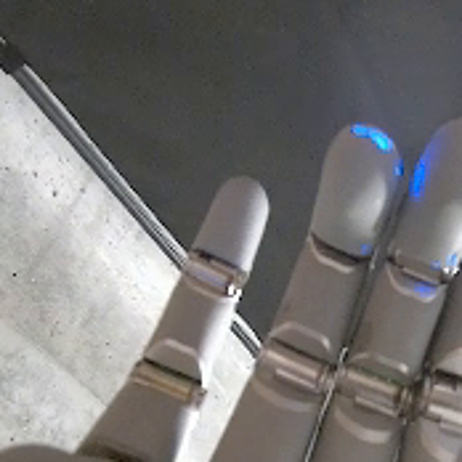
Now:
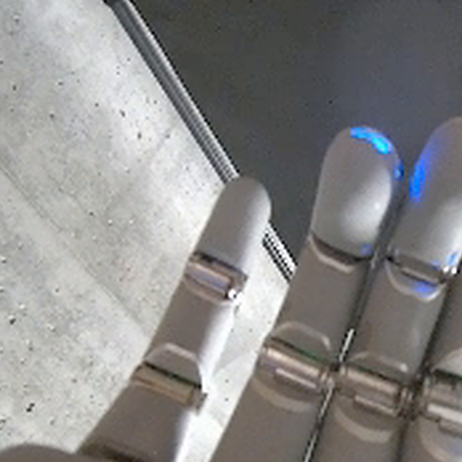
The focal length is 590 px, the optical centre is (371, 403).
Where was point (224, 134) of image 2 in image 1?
[139, 183]
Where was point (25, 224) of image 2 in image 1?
out of view
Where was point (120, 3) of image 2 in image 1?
[20, 71]
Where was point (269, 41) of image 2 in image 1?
[170, 91]
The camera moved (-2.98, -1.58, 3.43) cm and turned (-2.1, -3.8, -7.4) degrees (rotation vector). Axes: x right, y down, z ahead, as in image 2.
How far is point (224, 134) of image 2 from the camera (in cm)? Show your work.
In image 1: (139, 183)
Lens distortion: small, but non-square pixels can throw off triangulation
Estimated depth: about 78.2 cm
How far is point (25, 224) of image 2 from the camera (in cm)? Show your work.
In image 1: out of view, so can't triangulate
Estimated depth: about 64.9 cm
